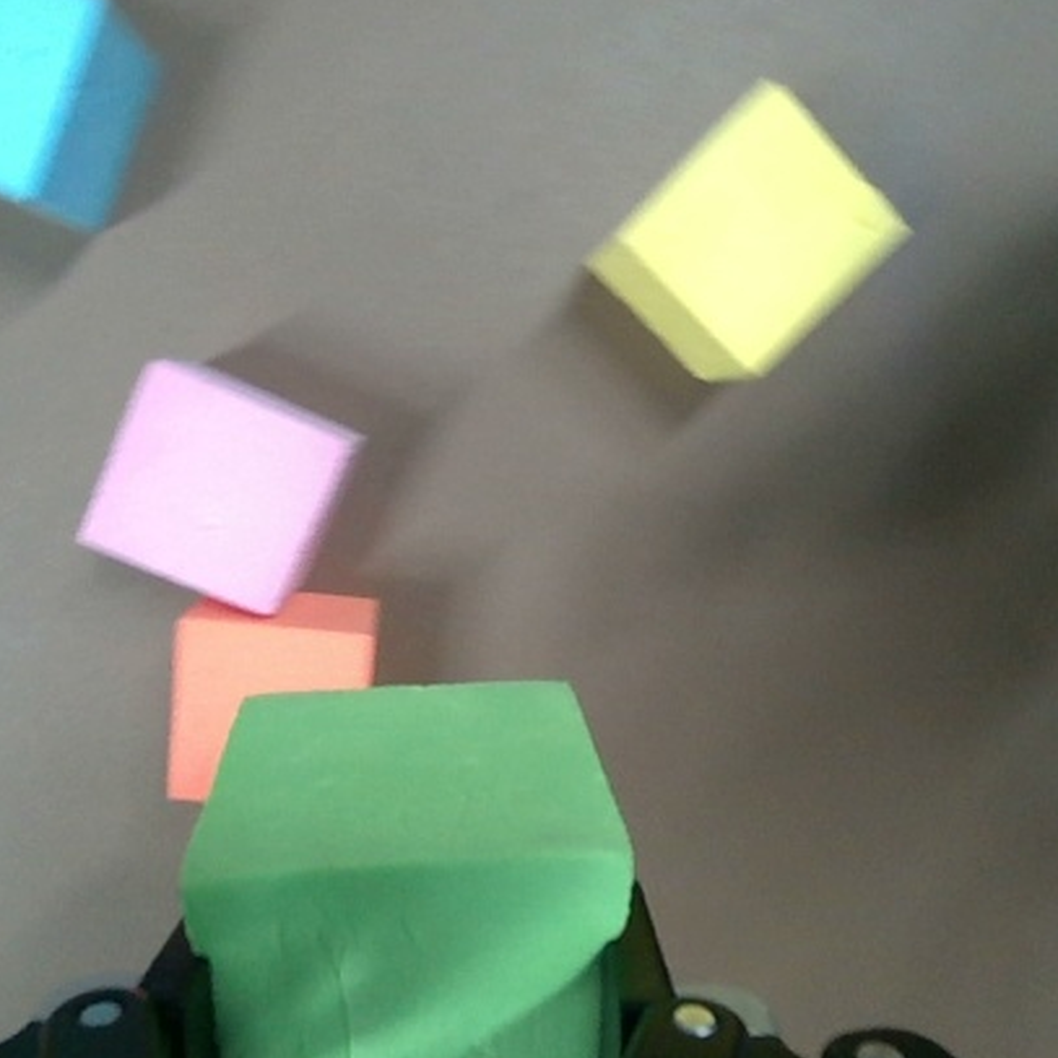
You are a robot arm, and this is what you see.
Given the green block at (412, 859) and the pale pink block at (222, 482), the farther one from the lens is the pale pink block.
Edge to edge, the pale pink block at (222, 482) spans 6.6 cm.
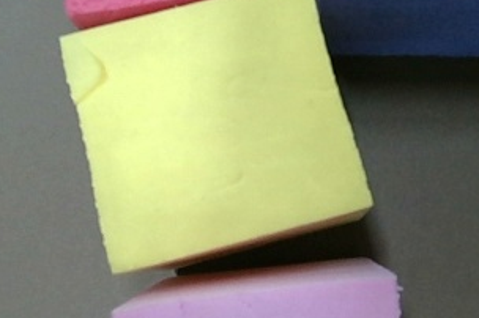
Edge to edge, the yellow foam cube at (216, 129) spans 6.1 cm.
